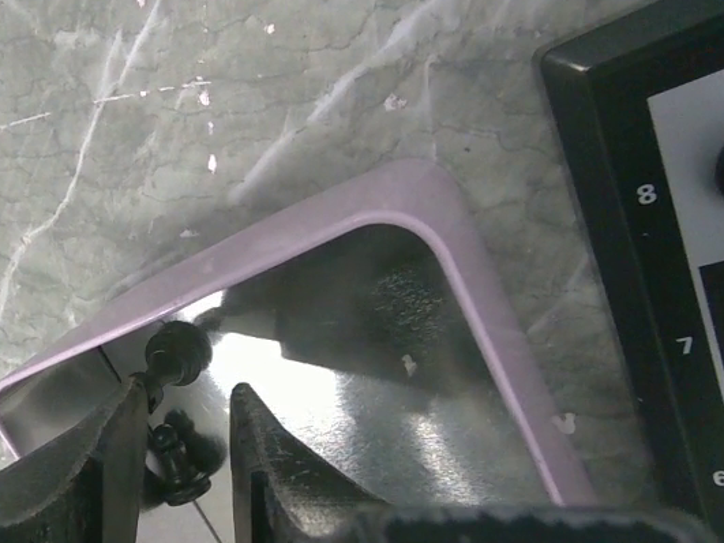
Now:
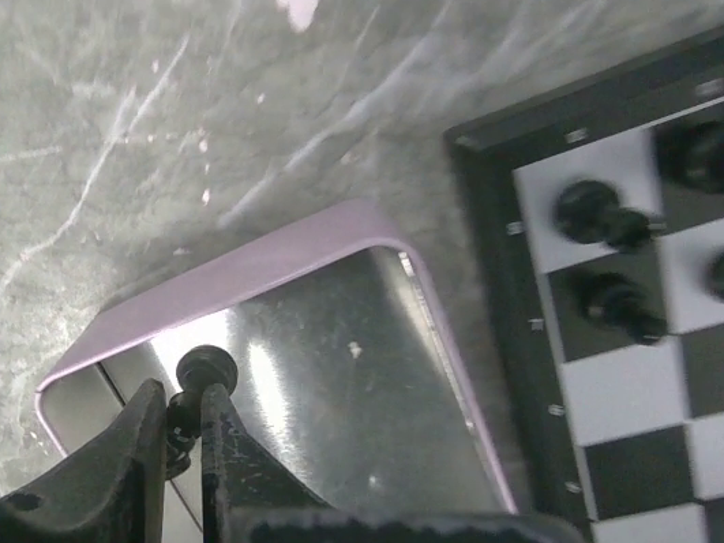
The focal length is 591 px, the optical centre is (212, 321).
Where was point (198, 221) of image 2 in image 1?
[205, 196]
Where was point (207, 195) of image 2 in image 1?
[214, 162]
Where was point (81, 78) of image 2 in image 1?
[62, 25]
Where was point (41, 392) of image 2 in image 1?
out of view
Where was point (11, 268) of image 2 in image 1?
[16, 252]
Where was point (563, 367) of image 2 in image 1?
out of view
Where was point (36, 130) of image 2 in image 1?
[23, 93]
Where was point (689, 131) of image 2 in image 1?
out of view
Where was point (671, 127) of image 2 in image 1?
out of view
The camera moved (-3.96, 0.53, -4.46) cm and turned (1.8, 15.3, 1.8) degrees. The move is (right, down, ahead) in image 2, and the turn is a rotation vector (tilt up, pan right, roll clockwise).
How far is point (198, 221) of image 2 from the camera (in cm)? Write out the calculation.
Match in image 1: (205, 196)
Lens distortion: small
Without the rotation = (205, 196) rotated by (-1.8, -15.3, -1.8) degrees = (39, 214)
Shift in x = 39 - 198 = -159 px
Pixels from centre = 39 - 212 = -173 px
Depth = (focal length · move right - pixels from centre · move ahead) / shift = (591 · (-3.96) - (-173) · (-4.46)) / (-159) = (-2340.36 - 771.58) / (-159) = -3111.94 / (-159) = 19.6 cm
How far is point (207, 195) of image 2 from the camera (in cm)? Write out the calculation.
Match in image 1: (214, 162)
Lens distortion: small
Without the rotation = (214, 162) rotated by (-1.8, -15.3, -1.8) degrees = (48, 179)
Shift in x = 48 - 207 = -159 px
Pixels from centre = 48 - 212 = -164 px
Depth = (focal length · move right - pixels from centre · move ahead) / shift = (591 · (-3.96) - (-164) · (-4.46)) / (-159) = (-2340.36 - 731.44) / (-159) = -3071.8 / (-159) = 19.3 cm
